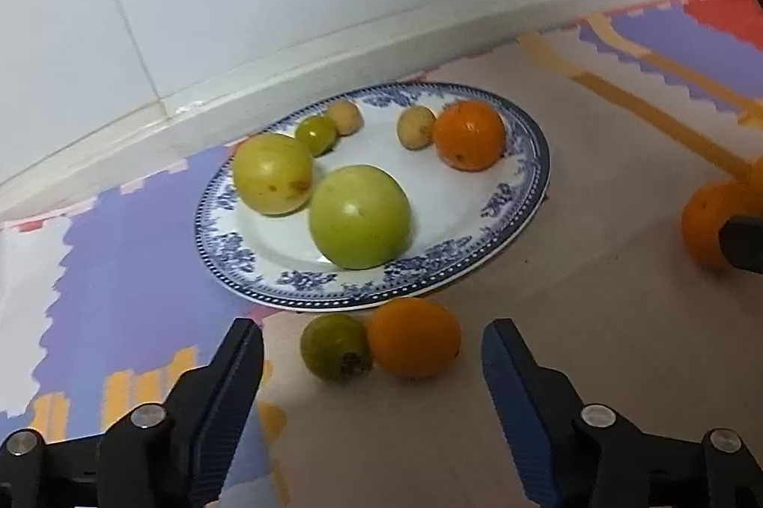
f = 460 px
Question: How distant is the green apple at column 358, row 216 from the blue-patterned plate at column 517, row 211 (centimetres)? Just the number.
Answer: 7.7

Question: From the camera, how far is the loose orange at column 700, row 226 (centimetres)? Just the number.
Answer: 16.3

Question: Need to know the nearer one: the small green fruit or the green apple at column 358, row 216.
Answer: small green fruit

Question: Before I do anything, I need to know how wide the yellow-green apple at column 272, row 173 is. (Unit: centimetres) Just the number.
Answer: 4.8

Question: What's the z-distance of the small orange at column 414, row 338 from the camera (centimetres)? Just the number.
Answer: 16.2

Question: Where along the depth axis is the colourful mat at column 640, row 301, counting from the camera (centimetres)? Just the number.
Answer: 17.3

